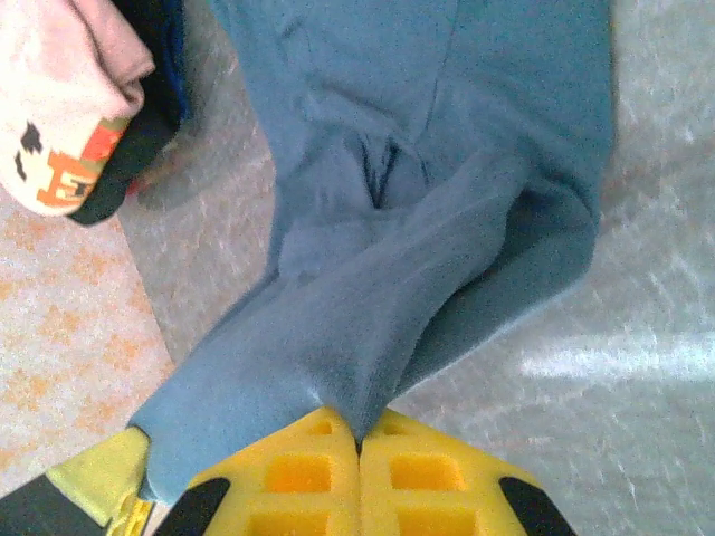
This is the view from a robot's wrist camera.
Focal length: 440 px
**Question:** How far into the scene is the point at (446,166), counting from the camera?
**Answer:** I'd estimate 24.3 cm.

**Question:** Assess if the point at (49,304) is at a larger distance from the camera than the point at (623,22).
**Answer:** yes

**Question:** Camera distance of the point at (667,434)?
**Answer:** Maybe 21.8 cm.

**Question:** Work out how far the point at (106,409) is from the camera's viewpoint.
**Answer:** Around 64.6 cm.

**Question:** Looking at this photo, what's the depth of the point at (108,299)?
**Answer:** The depth is 67.4 cm.

**Question:** Can you tell how far the point at (129,316) is from the camera?
**Answer:** The camera is 69.0 cm from the point at (129,316).

**Question:** how far is the point at (129,316) from the point at (106,409) in real life
**Answer:** Straight line: 14.1 cm.

